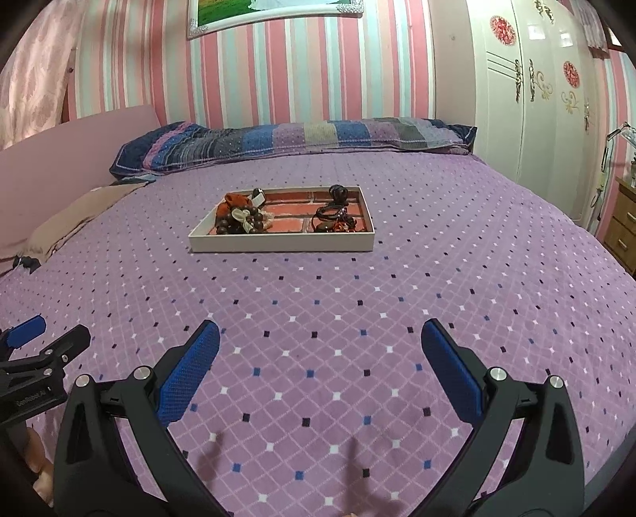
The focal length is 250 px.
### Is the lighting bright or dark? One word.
Bright

### i need the depth for the point at column 242, row 107
about 61.9 in

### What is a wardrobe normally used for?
Storing clothes

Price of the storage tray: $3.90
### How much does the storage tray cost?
$3.90

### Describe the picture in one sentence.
Black gripper jaws with blue pads face a shallow tray of small items on a purple patterned bed in a room with striped wallpaper.

### So is the point at column 173, row 195 further from the camera than 20 in, would you say? (yes/no)
yes

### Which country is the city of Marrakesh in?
Marrakesh is in Morocco.

